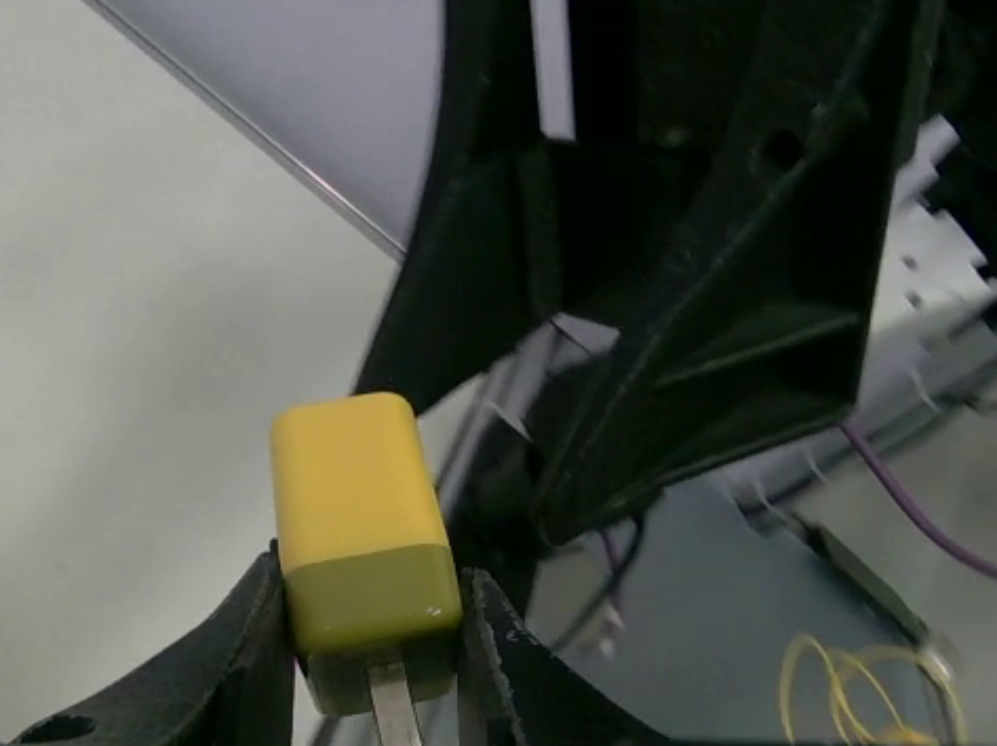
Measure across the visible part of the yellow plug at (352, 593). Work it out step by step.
True span: about 2.4 cm
Endpoints: (289, 604), (453, 577)
Apparent span = sqrt((453 - 289)^2 + (604 - 577)^2) = 166 px
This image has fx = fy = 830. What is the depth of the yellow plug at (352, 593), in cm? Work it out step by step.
Distance = focal length * true span / apparent span = 830 * 2.4 / 166 = 12.0 cm
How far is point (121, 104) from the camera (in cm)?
57.0
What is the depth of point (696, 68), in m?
0.175
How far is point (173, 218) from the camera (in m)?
0.535
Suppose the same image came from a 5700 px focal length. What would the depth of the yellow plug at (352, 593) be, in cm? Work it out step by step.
Distance = focal length * true span / apparent span = 5700 * 2.4 / 166 = 82.4 cm
